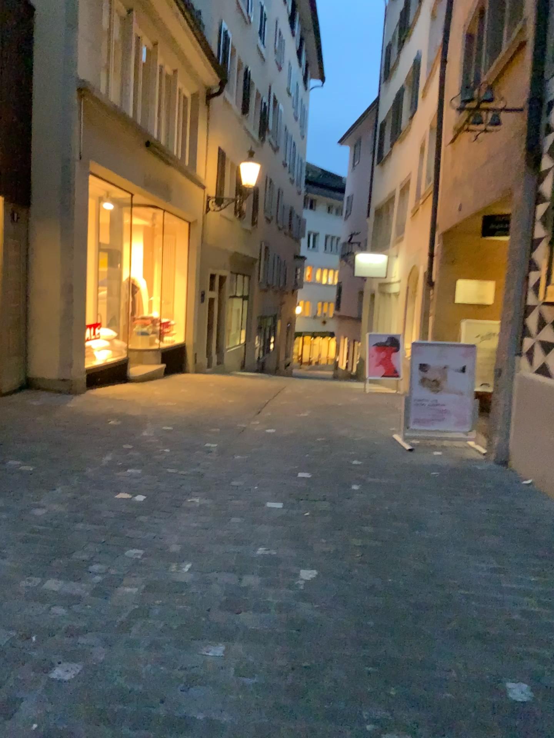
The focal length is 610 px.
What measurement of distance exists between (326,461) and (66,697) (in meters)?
3.23

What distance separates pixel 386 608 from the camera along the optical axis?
256 cm

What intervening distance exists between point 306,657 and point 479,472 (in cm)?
297

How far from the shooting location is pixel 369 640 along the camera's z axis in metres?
2.31

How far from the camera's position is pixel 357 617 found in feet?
8.13

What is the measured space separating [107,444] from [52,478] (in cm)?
96

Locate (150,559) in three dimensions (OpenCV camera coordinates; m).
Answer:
(-0.60, 0.95, 2.94)

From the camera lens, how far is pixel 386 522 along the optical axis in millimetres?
3602

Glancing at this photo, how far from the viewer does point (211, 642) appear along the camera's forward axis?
226 centimetres

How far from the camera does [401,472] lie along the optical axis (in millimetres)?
4703

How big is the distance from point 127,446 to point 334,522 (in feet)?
6.80

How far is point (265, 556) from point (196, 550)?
35 centimetres

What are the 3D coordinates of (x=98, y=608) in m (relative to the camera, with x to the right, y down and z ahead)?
(-0.71, 0.99, 2.47)

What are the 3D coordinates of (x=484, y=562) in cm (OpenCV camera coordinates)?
(105, 101, 308)

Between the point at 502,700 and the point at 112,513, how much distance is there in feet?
7.39

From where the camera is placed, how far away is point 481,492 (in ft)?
13.9

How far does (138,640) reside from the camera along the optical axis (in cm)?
226

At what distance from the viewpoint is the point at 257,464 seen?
15.6ft
